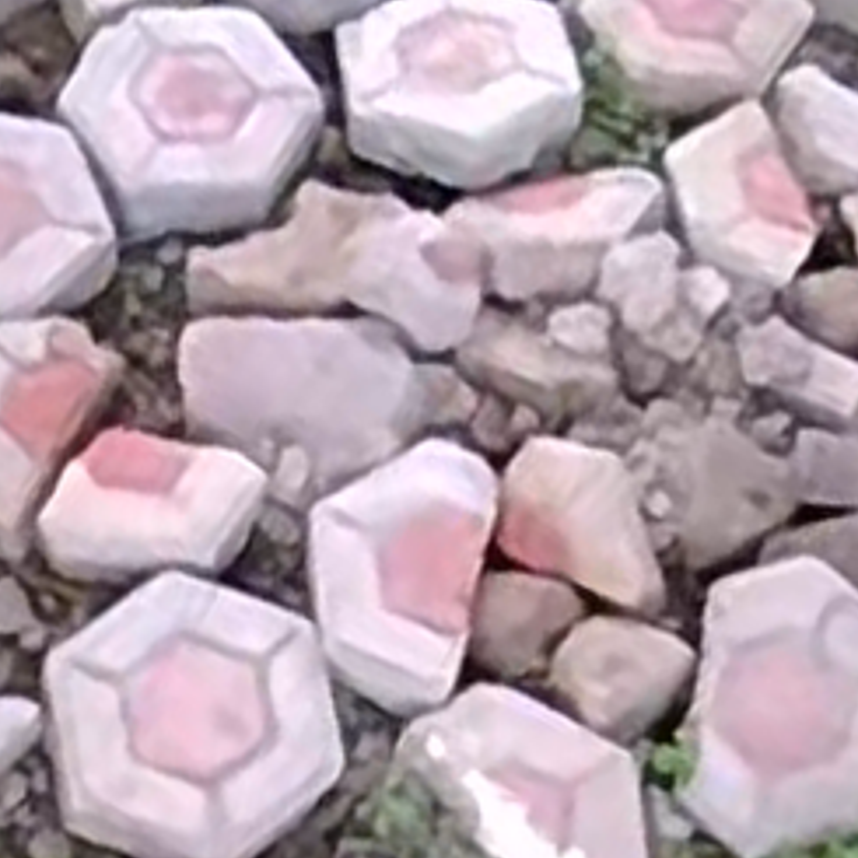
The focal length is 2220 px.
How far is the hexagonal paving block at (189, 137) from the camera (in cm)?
187.3
